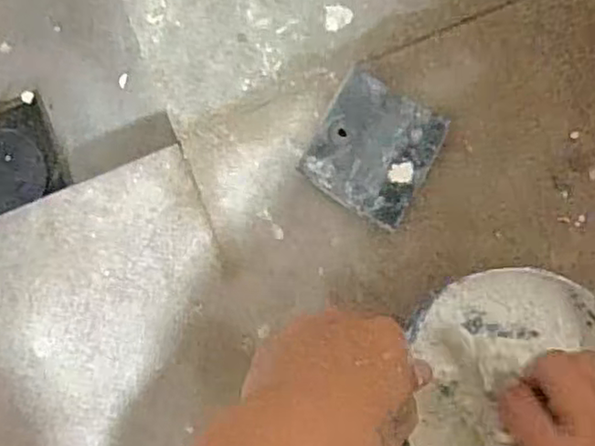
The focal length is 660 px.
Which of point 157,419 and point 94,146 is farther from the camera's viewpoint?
point 94,146

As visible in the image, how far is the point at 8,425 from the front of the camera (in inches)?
16.93

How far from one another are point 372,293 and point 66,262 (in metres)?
0.20

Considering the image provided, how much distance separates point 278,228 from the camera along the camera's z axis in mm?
433

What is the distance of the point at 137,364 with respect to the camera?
1.409 feet

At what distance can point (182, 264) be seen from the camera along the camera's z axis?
17.06 inches

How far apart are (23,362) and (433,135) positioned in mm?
302

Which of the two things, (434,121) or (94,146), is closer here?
(434,121)

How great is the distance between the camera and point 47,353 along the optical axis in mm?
430

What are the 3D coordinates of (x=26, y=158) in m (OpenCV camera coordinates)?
(-0.218, -0.052, 0.534)

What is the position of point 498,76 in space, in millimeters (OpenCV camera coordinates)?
(132, -96, 434)

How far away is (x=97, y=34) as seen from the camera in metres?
0.54

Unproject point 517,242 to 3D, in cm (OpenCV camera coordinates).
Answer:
(14.2, 1.3, 42.8)

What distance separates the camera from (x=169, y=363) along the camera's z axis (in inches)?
16.84

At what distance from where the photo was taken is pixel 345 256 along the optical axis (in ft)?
1.41

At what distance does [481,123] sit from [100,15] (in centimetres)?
31.6

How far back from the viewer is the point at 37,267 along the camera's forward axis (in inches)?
17.17

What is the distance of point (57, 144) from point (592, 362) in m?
0.42

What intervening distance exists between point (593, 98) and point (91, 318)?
35.8 cm

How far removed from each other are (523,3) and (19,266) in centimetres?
37.4

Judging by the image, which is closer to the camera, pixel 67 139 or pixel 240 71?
pixel 240 71
